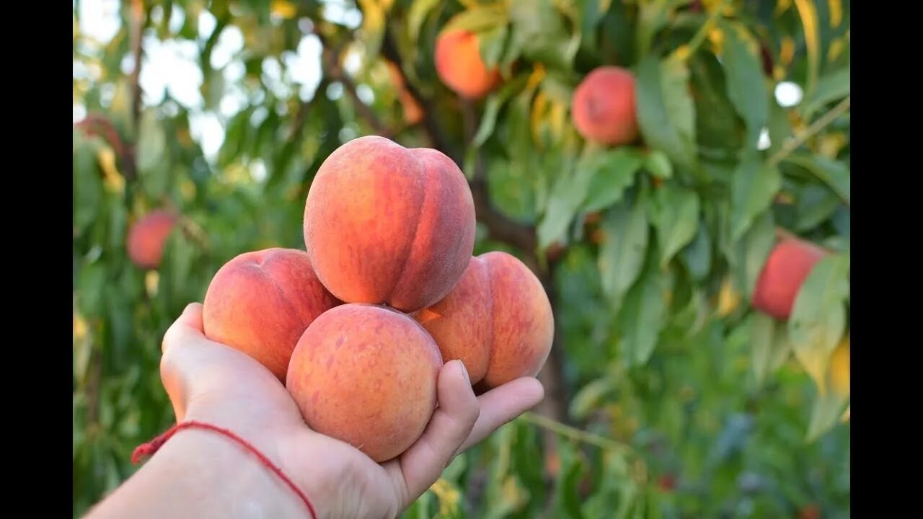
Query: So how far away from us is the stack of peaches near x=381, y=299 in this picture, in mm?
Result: Estimated at 565 mm.
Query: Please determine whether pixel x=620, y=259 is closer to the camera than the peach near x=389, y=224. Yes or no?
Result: No
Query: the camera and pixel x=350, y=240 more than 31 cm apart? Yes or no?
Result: Yes
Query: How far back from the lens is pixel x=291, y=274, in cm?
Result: Maybe 57.7 cm.
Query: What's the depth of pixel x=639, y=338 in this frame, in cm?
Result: Looks like 81.9 cm.
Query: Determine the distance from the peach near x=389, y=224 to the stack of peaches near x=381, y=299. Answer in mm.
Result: Roughly 38 mm.
